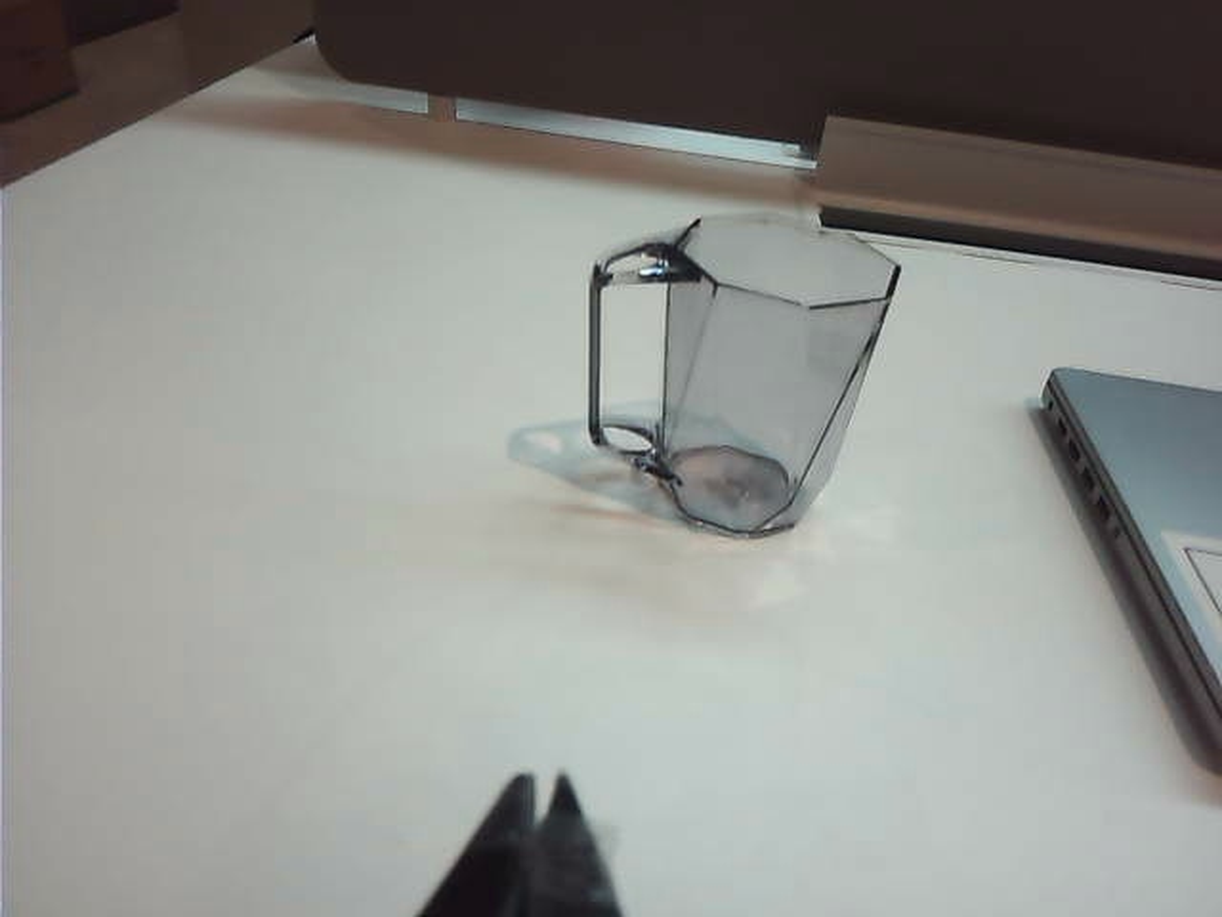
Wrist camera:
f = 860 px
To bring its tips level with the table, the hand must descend 13.0 centimetres.
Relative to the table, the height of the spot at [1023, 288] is 0.0 centimetres.
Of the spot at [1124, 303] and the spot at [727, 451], the spot at [727, 451] is higher.
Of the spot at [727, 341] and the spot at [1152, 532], the spot at [727, 341] is higher.
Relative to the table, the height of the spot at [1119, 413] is 2.1 centimetres.
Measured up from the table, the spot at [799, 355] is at 8.5 centimetres.
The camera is 21.7 centimetres above the table.
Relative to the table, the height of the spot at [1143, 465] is 2.2 centimetres.
